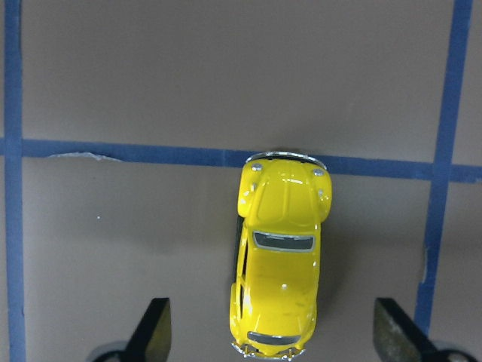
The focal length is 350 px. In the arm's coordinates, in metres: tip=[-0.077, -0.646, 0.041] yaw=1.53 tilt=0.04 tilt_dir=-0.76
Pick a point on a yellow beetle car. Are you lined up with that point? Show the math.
Yellow beetle car: at (279, 257)
Going straight down, the gripper lands at: (269, 298)
Offset right in the image ≈ 0.005 m
Offset up in the image ≈ 0.019 m
Image right, in the arm's axes = (cos(yaw), sin(yaw)) = (cos(1.53), sin(1.53)) = (0.041, 0.999)
Image up, in the arm's axes = (-sin(yaw), cos(yaw)) = (-0.999, 0.041)
Move = offset right * image right + offset up * image up = 0.005 * (0.041, 0.999) + 0.019 * (-0.999, 0.041) = (-0.019, 0.006) m
Target = tip + move = (-0.077, -0.646) + (-0.019, 0.006) = (-0.096, -0.640) m
Distance to move = sqrt((-0.019)^2 + 0.006^2) = 0.01992 m
Lined up (within 0.02 m)? 0.01992 < 0.02, so yes
